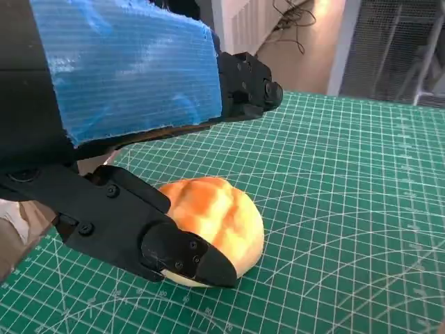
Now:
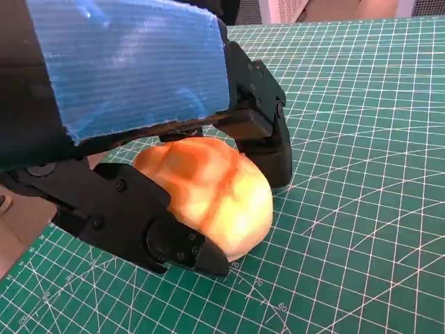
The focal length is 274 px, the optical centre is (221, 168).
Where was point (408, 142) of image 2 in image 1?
[344, 205]
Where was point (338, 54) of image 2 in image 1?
[291, 121]
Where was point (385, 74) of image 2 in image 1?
[327, 144]
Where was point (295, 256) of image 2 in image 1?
[259, 303]
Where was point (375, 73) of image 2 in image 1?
[320, 142]
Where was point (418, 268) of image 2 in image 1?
[352, 311]
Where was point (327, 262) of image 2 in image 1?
[285, 308]
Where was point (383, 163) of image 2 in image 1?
[326, 221]
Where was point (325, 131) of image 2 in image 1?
[282, 191]
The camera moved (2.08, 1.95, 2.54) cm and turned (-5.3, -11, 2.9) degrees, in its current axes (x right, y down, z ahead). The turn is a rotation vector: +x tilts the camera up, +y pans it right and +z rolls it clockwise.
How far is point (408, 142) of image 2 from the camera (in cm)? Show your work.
Same point in image 1: (344, 205)
Lens distortion: small
With the camera's turn undone = (344, 205) rotated by (5.3, 11, -2.9) degrees = (414, 174)
Parallax in y = 174 - 142 = 32 px
Pixels from centre = 174 - 168 = 6 px
Depth = (focal length * move down - pixels from centre * move ahead) / parallax = (274 * 1.95 - 6 * 2.54) / 32 = (534.3 - 15.24) / 32 = 519.06 / 32 = 16.2 cm
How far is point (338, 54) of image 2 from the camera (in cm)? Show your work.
Same point in image 1: (291, 121)
Lens distortion: small
With the camera's turn undone = (291, 121) rotated by (5.3, 11, -2.9) degrees = (350, 85)
Parallax in y = 85 - 54 = 31 px
Pixels from centre = 85 - 168 = -83 px
Depth = (focal length * move down - pixels from centre * move ahead) / parallax = (274 * 1.95 - (-83) * 2.54) / 31 = (534.3 - (-210.82)) / 31 = 745.12 / 31 = 24.0 cm
